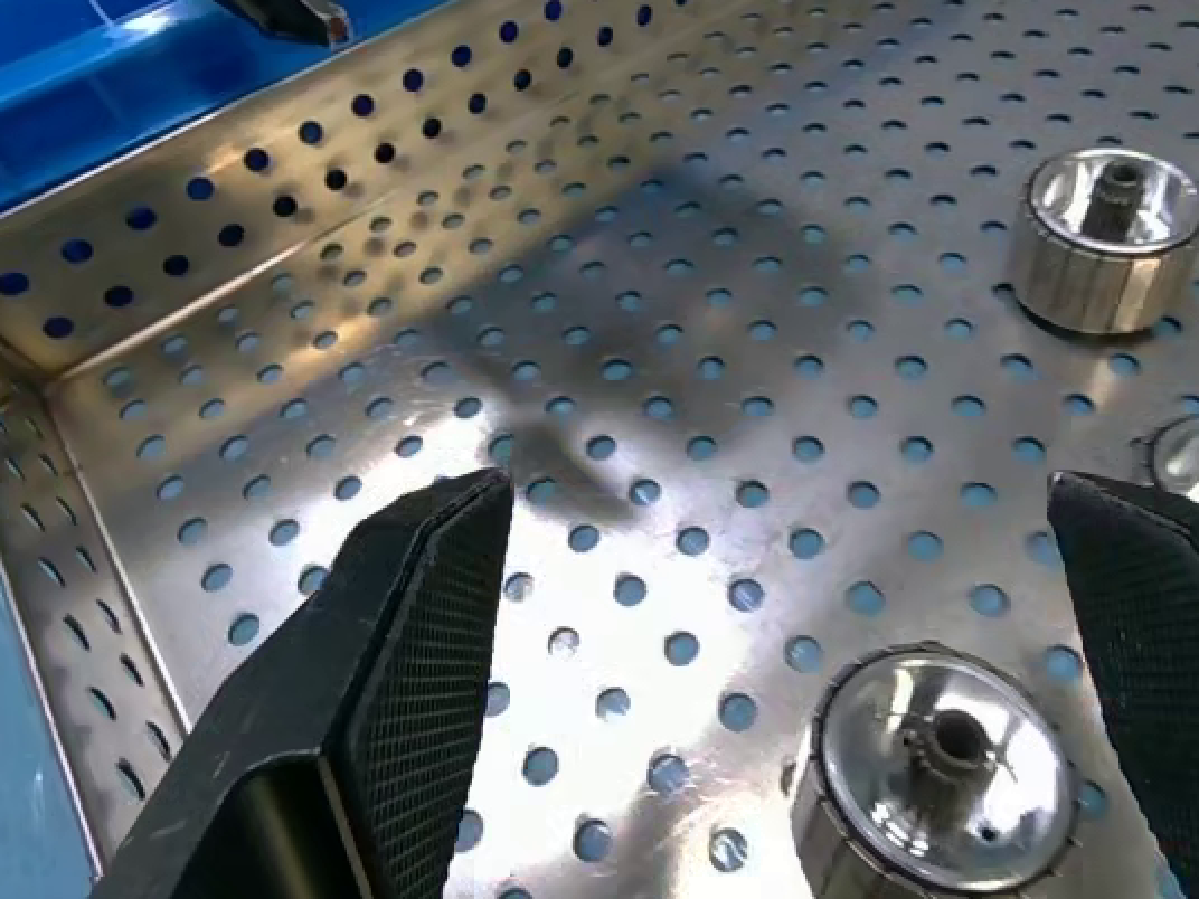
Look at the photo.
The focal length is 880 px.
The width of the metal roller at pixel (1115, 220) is 34 mm.
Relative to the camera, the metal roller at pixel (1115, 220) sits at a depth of 173 mm.
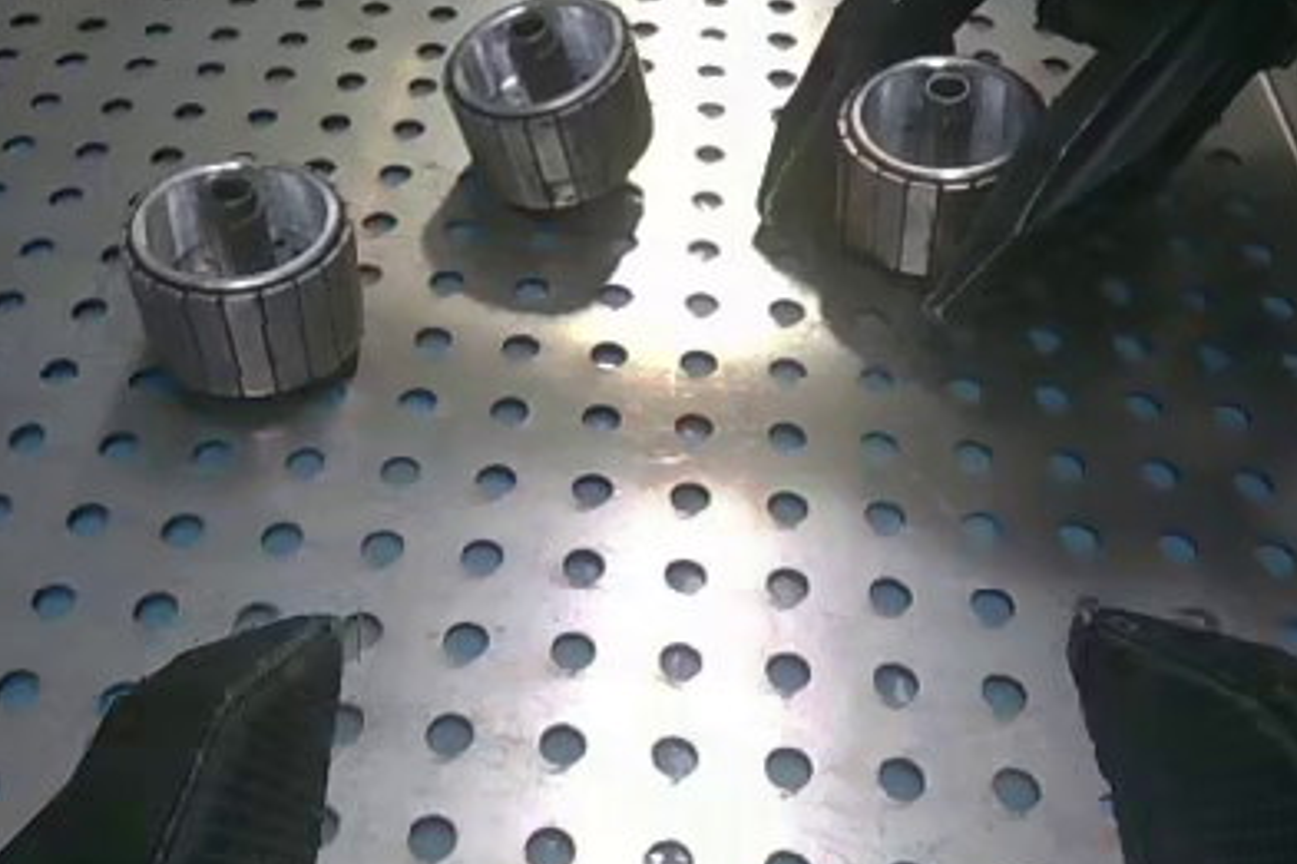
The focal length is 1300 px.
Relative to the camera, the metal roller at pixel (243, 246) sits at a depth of 198 mm.
